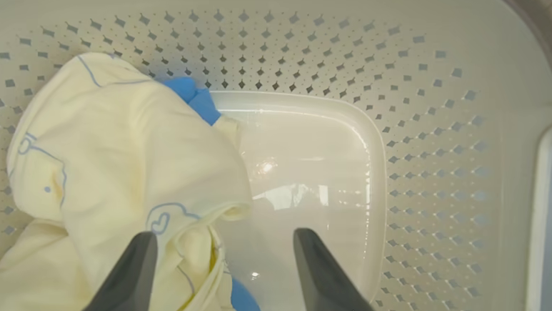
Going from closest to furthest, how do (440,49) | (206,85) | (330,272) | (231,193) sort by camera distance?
(330,272), (231,193), (440,49), (206,85)

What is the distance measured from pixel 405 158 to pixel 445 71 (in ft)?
0.206

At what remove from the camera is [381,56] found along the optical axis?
0.704 ft

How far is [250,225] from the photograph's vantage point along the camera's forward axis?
25.9 centimetres

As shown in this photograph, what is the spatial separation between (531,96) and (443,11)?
0.051m

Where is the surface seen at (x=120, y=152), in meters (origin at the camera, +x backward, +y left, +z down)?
(-0.158, 0.073, -0.002)

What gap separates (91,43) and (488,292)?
0.760 ft

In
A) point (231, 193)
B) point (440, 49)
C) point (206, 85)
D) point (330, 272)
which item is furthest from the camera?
point (206, 85)

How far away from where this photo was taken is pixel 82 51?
184mm

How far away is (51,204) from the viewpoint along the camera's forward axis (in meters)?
0.157

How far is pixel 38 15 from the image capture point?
0.159m

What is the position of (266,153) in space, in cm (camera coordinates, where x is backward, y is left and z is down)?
(-26.7, 0.8, -0.1)

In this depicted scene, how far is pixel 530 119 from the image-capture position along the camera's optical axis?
15.9cm

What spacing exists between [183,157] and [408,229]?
6.01 inches

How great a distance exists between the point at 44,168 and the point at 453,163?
208mm

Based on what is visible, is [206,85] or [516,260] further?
[206,85]

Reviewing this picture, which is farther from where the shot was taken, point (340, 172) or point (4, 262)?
point (340, 172)

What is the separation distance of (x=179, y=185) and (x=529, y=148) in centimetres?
14.5

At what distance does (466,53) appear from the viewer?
17.9 cm

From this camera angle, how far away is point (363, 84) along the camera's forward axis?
0.241 metres

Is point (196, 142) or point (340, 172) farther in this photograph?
point (340, 172)

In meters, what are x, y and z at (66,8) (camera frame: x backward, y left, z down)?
(-0.162, 0.100, -0.071)

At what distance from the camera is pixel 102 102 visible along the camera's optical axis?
0.165m
